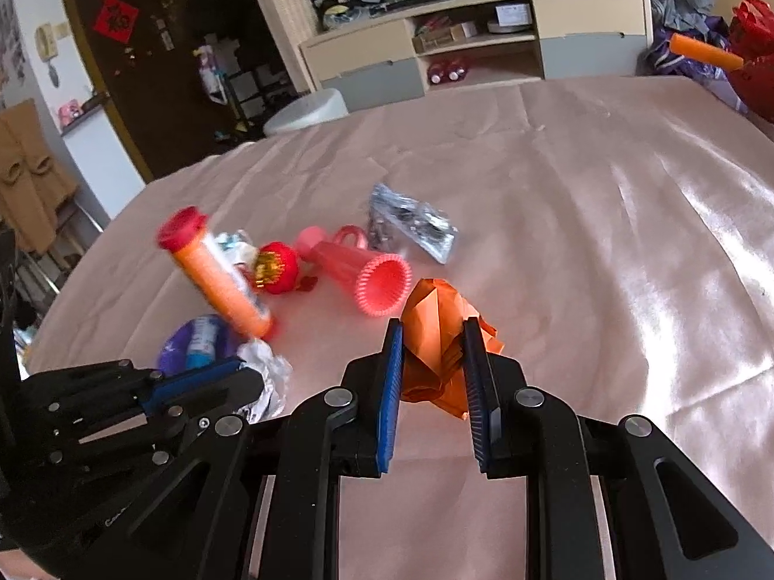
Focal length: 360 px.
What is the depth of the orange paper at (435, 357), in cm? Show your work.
Actual size ~ 4.0 cm
Opposite edges: (412, 401), (467, 301)
Size in the image = sqrt((467 - 412)**2 + (401 - 301)**2) = 114 px
Distance = focal length * actual size / size in the image = 360 * 4.0 / 114 = 12.6 cm
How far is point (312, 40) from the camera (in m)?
1.30
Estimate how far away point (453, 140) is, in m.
0.34
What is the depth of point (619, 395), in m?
0.13
